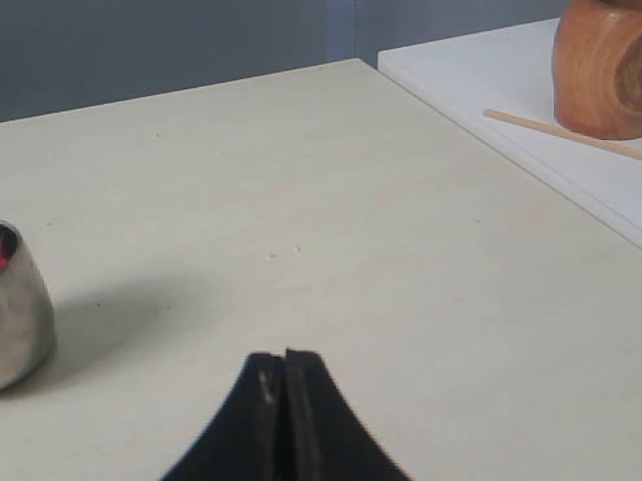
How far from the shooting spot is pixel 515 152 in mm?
530

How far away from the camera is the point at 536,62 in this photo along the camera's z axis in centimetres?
66.4

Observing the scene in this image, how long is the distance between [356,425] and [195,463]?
23 mm

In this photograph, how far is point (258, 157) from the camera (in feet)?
1.778

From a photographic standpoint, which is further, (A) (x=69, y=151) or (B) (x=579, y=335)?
(A) (x=69, y=151)

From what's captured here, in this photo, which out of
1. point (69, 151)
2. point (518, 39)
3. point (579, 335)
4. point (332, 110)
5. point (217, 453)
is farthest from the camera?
point (518, 39)

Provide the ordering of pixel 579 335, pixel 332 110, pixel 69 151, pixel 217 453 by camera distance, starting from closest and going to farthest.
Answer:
pixel 217 453, pixel 579 335, pixel 69 151, pixel 332 110

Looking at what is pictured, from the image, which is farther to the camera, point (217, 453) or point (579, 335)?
point (579, 335)

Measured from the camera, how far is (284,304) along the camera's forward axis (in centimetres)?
39.5

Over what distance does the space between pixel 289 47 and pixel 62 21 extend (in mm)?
307

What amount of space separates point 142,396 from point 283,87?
0.411 m

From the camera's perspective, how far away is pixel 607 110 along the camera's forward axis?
0.500 meters

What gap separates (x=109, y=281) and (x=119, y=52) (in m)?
0.505

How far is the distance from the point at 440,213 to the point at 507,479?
215 millimetres

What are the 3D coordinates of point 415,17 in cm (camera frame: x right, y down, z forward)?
(13.3, -31.5, 90.9)

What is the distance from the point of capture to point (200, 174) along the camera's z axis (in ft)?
1.709

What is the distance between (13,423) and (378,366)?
0.628ft

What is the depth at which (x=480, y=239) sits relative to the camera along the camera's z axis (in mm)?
448

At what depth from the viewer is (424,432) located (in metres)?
0.320

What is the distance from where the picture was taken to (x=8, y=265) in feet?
1.014

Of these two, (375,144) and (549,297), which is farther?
(375,144)

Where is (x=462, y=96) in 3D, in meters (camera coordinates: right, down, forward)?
(0.131, -0.134, 0.600)

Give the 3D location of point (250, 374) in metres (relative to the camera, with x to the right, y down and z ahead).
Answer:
(-0.011, 0.022, 0.104)
